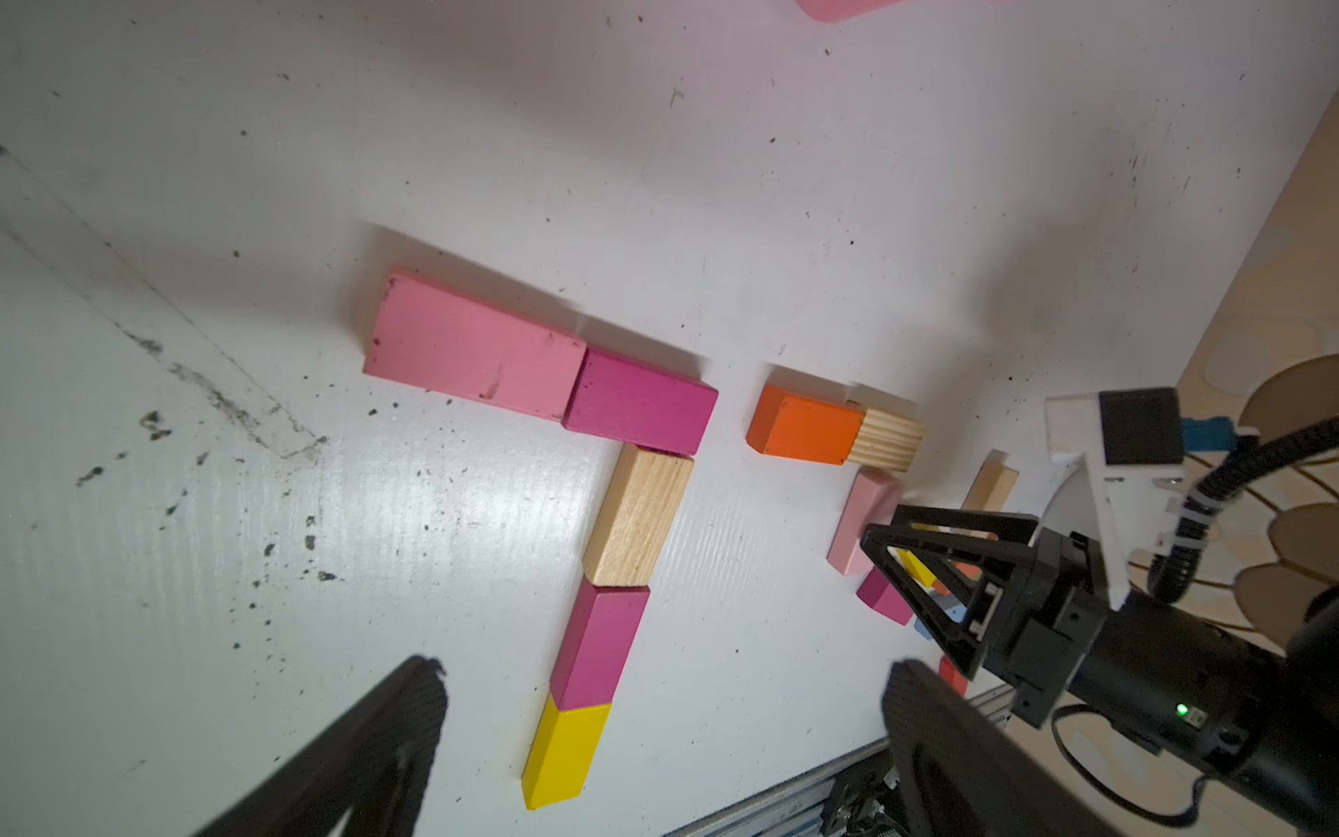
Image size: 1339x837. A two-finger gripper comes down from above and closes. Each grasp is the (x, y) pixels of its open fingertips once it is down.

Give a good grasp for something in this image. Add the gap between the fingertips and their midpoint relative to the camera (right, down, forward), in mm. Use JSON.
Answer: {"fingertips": [[822, 475], [858, 379]], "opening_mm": 53, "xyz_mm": [94, 6, 255]}

